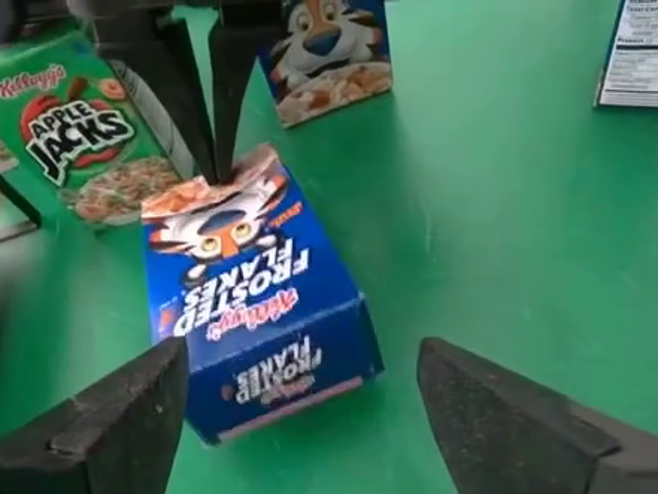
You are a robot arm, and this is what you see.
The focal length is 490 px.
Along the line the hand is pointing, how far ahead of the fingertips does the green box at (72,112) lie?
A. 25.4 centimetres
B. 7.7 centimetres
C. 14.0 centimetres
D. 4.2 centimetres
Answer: C
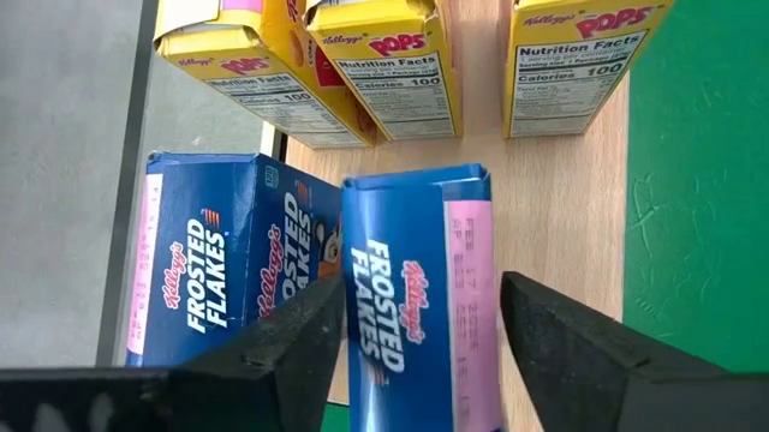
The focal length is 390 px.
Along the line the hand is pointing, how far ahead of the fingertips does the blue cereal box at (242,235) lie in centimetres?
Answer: 0.8 centimetres.
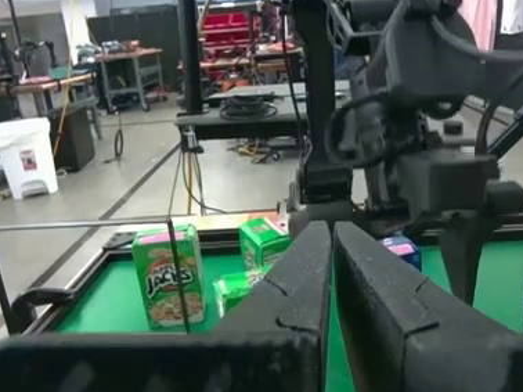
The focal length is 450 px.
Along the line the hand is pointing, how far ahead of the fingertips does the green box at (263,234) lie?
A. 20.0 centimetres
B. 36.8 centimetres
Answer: B
